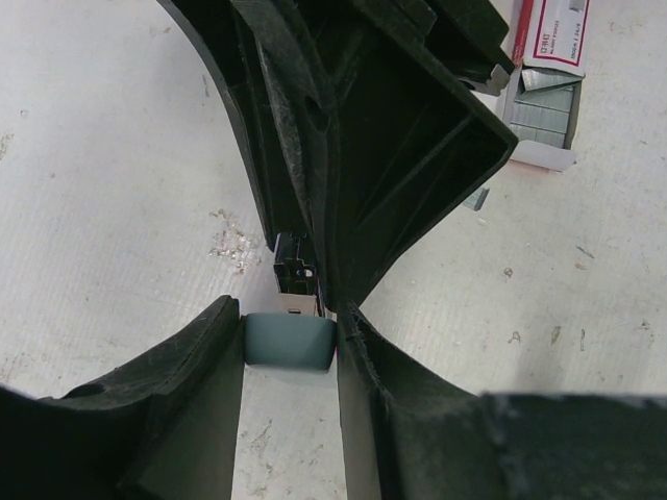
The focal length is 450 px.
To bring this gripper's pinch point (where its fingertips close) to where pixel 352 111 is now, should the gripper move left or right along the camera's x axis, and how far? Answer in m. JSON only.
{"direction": "right", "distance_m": 0.020}

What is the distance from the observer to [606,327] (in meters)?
0.270

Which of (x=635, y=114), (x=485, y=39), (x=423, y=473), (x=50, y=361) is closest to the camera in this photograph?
(x=423, y=473)

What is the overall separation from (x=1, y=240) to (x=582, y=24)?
0.343m

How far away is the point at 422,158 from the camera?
134 millimetres

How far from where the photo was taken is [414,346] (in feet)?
0.843

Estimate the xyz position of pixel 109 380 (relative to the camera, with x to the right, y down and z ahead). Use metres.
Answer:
(-0.039, 0.023, 0.076)

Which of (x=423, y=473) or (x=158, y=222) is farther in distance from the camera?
(x=158, y=222)

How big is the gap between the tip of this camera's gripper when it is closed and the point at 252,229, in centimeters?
11.1

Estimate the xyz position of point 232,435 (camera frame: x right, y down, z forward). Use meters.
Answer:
(-0.028, 0.051, 0.120)

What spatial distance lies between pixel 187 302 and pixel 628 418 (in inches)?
9.26

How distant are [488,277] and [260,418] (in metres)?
0.151

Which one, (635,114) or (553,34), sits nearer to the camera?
(553,34)

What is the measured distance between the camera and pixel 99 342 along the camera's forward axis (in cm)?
23.7

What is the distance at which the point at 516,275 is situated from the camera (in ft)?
0.874

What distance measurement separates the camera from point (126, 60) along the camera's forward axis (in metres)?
0.249

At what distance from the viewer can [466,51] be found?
126 mm

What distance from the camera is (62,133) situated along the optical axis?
0.242m

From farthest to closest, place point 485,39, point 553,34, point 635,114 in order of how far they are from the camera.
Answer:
point 635,114
point 553,34
point 485,39

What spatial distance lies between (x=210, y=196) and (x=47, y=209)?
9.0 cm

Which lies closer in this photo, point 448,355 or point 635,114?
point 448,355

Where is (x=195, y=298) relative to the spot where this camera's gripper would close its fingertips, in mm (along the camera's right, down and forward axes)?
(-62, 8, 96)

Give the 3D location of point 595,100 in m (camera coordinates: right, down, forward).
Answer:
(0.156, -0.089, 0.278)

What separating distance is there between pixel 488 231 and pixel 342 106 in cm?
17.4

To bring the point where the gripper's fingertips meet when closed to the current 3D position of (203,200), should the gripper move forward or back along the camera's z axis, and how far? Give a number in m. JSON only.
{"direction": "forward", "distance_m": 0.100}

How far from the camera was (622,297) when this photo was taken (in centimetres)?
27.3

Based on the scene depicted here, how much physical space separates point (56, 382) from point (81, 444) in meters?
0.231
